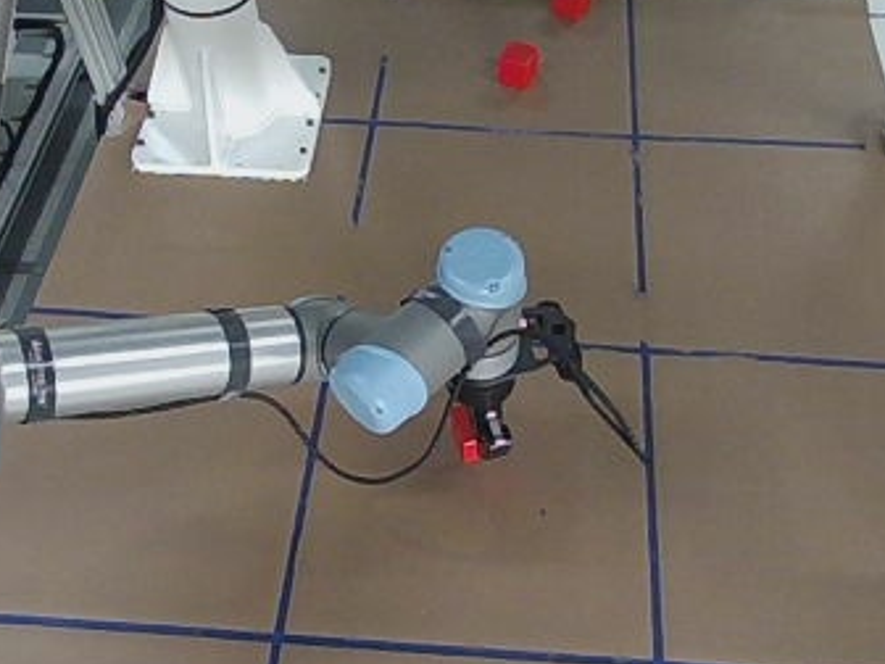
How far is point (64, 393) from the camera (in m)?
0.763
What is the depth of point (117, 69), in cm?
141.8
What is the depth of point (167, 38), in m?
1.370
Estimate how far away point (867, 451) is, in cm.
115.3
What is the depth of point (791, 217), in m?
1.372
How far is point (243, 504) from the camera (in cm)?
111.3
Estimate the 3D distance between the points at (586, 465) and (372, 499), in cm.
25.3
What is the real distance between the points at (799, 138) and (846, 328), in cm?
35.5
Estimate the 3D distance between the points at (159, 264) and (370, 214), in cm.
29.6
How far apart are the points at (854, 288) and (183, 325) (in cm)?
89.8
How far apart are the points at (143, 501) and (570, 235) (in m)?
0.659
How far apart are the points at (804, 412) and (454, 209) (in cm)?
54.7
